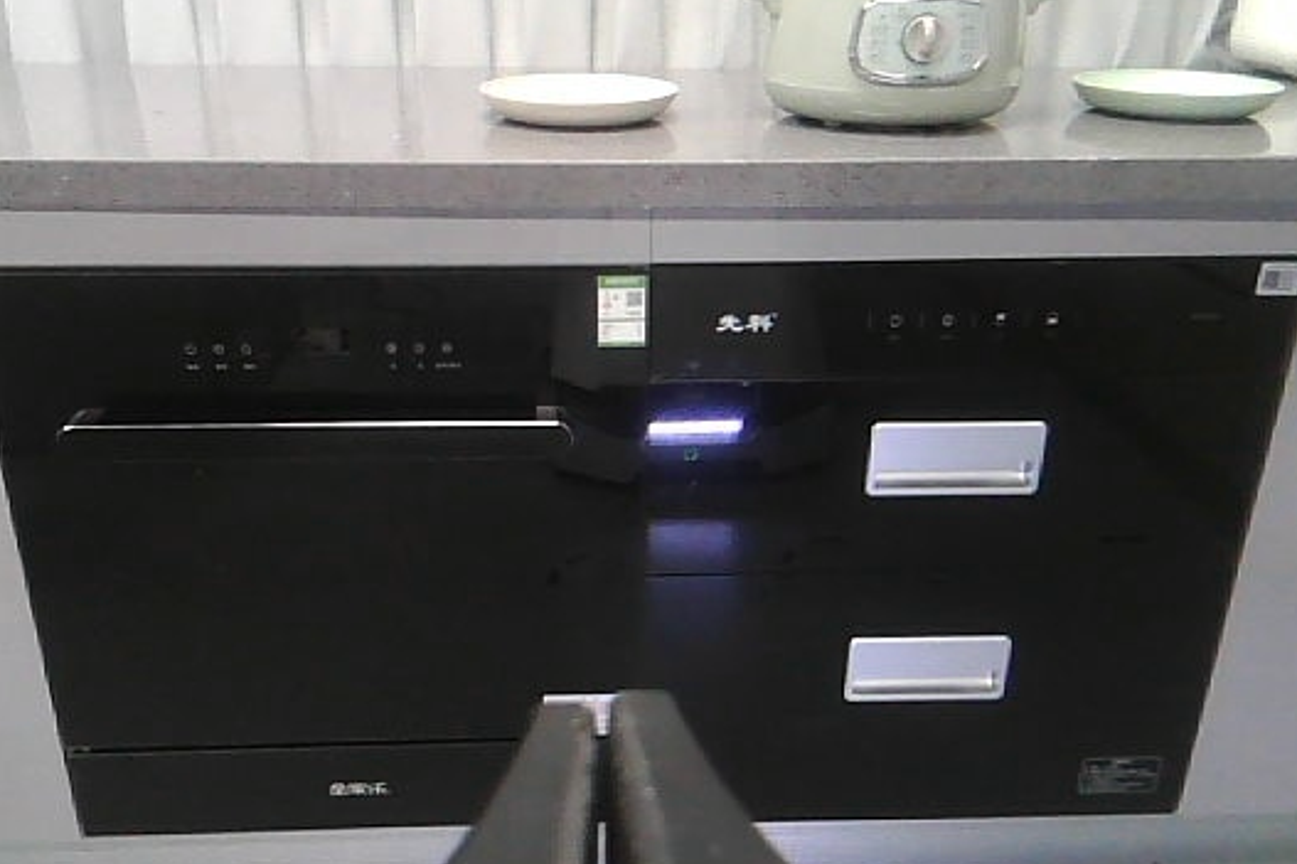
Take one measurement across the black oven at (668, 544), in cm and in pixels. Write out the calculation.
Actual span ≈ 116.8 cm
Endpoints: (20, 550), (1241, 539)
Span in the image = √((1241 − 20)² + (550 − 539)²) = 1221 px
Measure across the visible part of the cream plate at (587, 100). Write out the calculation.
Actual span ≈ 17.2 cm
Endpoints: (488, 100), (668, 100)
Span in the image = 668 − 488 = 180 px
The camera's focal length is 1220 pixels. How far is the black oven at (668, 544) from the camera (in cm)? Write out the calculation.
Depth = focal length × actual span ÷ span in the image = 1220 × 116.8 ÷ 1221 = 116.7 cm
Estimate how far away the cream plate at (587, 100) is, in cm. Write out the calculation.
Depth = focal length × actual span ÷ span in the image = 1220 × 17.2 ÷ 180 = 116.6 cm
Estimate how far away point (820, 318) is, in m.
1.091
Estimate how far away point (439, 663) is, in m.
1.209
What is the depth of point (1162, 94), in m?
1.203
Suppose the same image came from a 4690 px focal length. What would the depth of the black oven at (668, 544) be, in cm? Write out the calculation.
Depth = focal length × actual span ÷ span in the image = 4690 × 116.8 ÷ 1221 = 448.6 cm
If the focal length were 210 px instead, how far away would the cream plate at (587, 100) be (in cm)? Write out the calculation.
Depth = focal length × actual span ÷ span in the image = 210 × 17.2 ÷ 180 = 20.1 cm
